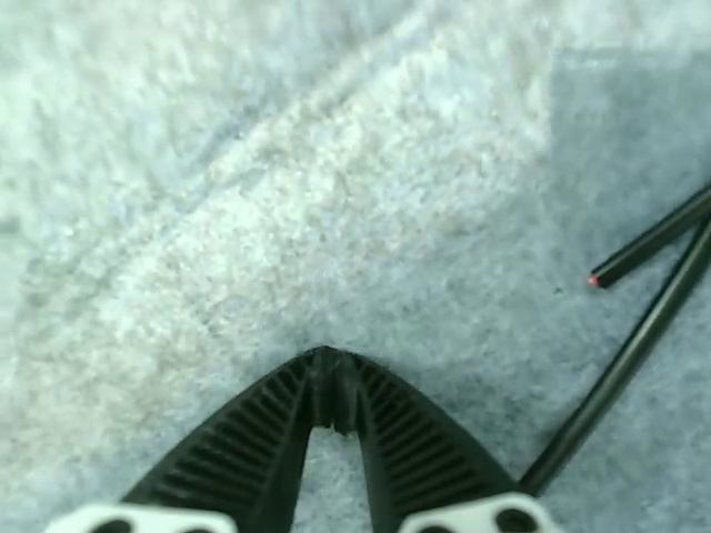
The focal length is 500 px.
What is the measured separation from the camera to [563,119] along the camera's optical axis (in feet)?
0.38

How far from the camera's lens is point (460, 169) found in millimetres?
119

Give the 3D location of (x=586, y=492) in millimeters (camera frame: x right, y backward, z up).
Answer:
(61, -142, -64)

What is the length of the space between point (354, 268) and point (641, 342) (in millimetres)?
73

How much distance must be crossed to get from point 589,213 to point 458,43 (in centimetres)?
5.0

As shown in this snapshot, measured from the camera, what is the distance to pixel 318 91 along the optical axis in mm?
115

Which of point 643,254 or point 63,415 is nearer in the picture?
point 643,254

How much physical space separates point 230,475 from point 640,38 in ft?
0.39

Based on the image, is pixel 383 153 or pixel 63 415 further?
pixel 63 415

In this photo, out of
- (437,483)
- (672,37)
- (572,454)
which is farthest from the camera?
(572,454)

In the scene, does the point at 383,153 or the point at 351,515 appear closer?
the point at 383,153

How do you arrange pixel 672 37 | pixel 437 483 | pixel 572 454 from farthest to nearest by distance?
pixel 572 454, pixel 672 37, pixel 437 483

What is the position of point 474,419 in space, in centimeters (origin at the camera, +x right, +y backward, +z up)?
(2.9, -13.9, -4.2)

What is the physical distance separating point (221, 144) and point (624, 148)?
0.09 m

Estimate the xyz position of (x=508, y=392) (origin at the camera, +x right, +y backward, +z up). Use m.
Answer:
(0.038, -0.136, -0.034)

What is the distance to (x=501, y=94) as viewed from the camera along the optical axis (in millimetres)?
113

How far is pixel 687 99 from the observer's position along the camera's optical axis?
112 mm

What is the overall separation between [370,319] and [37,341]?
92 millimetres

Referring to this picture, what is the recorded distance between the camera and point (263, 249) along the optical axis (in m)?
0.13

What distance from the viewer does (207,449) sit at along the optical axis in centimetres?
8.7

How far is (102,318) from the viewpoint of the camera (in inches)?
5.32

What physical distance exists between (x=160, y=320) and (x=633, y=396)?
126mm

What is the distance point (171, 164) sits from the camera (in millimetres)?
123
